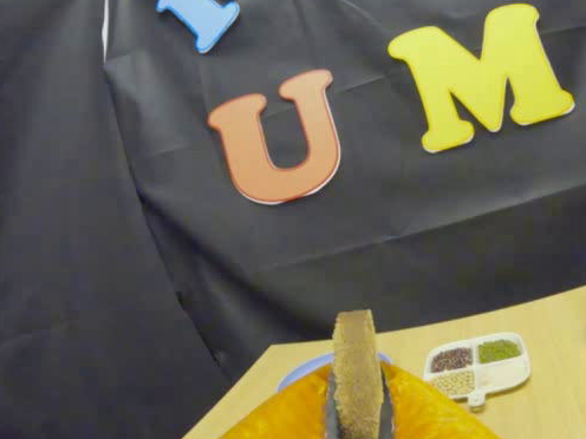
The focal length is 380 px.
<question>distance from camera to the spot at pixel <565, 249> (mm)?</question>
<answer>692 millimeters</answer>
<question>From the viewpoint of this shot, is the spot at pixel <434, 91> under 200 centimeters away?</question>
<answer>yes</answer>
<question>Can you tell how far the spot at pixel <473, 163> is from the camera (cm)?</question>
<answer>74.7 centimeters</answer>
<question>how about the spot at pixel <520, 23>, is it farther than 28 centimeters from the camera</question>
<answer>yes</answer>
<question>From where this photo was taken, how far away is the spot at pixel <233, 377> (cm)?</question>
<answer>98.8 centimeters</answer>
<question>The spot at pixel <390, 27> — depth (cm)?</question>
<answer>74.5 centimeters</answer>
